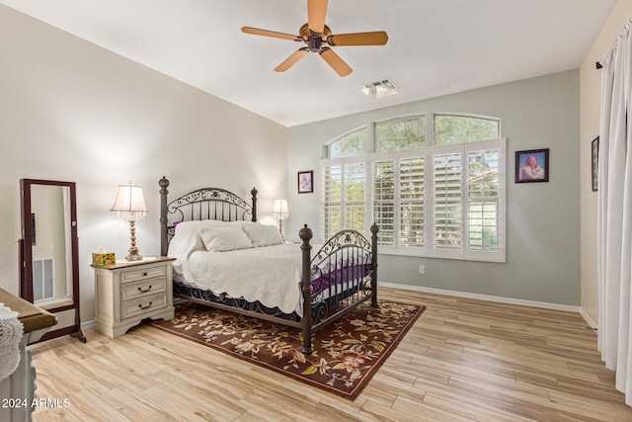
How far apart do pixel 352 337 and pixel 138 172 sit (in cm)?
312

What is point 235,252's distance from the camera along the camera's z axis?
3420 mm

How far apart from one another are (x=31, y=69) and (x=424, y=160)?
469 cm

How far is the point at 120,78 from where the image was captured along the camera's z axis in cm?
341

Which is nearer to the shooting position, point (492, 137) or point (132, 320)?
point (132, 320)

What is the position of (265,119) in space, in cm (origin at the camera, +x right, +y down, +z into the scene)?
(-94, -170, 550)

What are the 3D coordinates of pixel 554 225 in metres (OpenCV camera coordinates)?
(2.99, 0.19, 3.72)

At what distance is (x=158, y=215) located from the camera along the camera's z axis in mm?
3832

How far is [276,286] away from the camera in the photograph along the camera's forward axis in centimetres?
271

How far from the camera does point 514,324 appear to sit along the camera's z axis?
3244 millimetres

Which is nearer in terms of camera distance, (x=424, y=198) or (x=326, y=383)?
(x=326, y=383)

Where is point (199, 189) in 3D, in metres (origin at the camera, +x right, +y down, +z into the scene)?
(-1.69, -0.32, 4.32)

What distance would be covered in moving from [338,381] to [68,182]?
10.1 ft

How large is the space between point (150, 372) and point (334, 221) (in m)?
3.67

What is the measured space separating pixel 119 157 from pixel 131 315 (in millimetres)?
1773

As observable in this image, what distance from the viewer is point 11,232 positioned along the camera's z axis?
2.66 meters

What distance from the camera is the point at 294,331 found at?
3055 mm

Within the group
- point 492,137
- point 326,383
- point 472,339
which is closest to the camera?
point 326,383

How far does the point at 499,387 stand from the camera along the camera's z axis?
6.91 feet

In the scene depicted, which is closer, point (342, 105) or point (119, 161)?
point (119, 161)

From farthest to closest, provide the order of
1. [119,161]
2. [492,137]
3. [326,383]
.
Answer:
[492,137] → [119,161] → [326,383]

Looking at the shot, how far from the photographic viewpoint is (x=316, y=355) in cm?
256

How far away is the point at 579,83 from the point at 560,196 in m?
1.36
